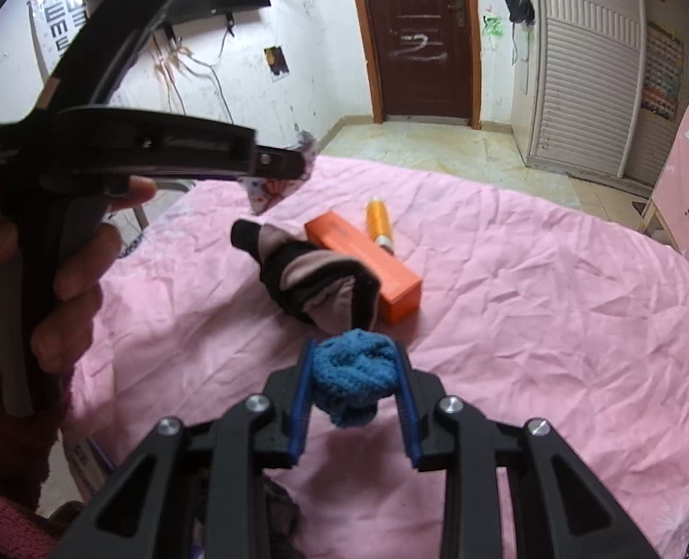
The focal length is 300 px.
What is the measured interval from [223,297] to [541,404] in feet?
0.695

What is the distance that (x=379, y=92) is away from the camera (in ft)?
6.883

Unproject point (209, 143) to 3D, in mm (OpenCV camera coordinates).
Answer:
(-49, -49, 90)

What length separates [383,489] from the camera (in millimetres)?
107

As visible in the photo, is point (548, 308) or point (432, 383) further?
point (548, 308)

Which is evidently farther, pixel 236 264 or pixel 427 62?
pixel 427 62

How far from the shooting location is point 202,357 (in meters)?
0.169

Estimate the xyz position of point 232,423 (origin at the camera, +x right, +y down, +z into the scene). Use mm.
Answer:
(-31, 39, 69)

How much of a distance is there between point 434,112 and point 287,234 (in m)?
2.501

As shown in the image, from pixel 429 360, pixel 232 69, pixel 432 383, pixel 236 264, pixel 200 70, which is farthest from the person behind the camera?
pixel 232 69

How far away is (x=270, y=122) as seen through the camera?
1469 mm

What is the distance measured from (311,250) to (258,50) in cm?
166.3

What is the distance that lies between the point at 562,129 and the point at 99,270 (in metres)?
2.087

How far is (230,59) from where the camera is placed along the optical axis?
1.042 m

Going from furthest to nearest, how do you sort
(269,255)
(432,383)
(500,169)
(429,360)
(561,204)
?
1. (500,169)
2. (561,204)
3. (269,255)
4. (429,360)
5. (432,383)

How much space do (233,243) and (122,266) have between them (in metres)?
0.180

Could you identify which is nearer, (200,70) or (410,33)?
(200,70)

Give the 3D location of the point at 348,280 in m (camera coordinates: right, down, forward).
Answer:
(0.002, 0.000, 0.142)

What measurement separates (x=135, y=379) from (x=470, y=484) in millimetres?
204

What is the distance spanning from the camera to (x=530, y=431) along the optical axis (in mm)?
60

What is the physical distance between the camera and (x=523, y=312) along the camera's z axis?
15.3 centimetres

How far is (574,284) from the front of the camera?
15.5 cm

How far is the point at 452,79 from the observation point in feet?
5.994
